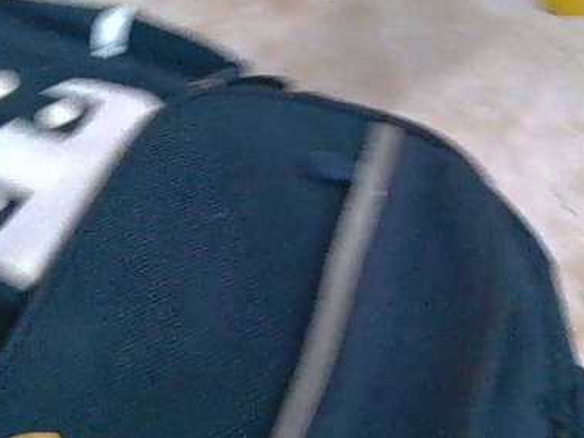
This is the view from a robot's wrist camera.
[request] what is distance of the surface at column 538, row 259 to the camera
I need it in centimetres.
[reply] It's 26.2 cm away.
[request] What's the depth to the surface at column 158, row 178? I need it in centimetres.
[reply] It's roughly 25.3 cm from the lens.
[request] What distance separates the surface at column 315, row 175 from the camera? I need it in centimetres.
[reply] I'd estimate 24.4 cm.
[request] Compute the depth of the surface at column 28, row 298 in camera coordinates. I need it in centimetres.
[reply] It's roughly 22.3 cm from the lens.
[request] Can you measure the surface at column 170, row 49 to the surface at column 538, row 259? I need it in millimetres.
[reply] Somewhere around 229 mm.
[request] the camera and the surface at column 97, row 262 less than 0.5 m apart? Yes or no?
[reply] yes
